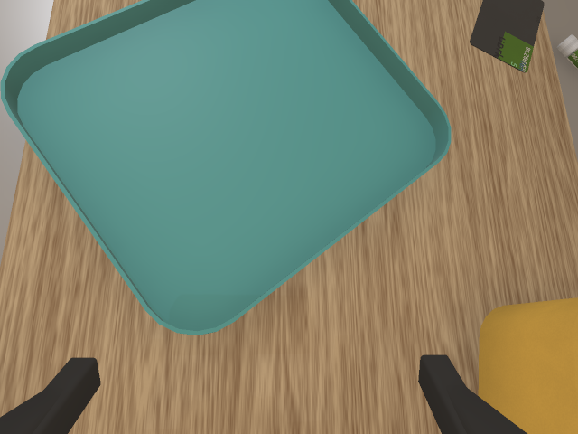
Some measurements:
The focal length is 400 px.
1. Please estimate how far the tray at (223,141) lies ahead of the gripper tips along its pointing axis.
16.1 centimetres in the pointing direction.
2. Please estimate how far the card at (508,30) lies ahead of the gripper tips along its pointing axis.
27.3 centimetres in the pointing direction.
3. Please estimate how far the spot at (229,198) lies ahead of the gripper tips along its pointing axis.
14.1 centimetres in the pointing direction.
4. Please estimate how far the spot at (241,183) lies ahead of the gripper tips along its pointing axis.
14.8 centimetres in the pointing direction.
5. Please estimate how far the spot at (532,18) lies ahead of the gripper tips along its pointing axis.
28.7 centimetres in the pointing direction.
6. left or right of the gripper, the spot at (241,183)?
Left, no doubt.
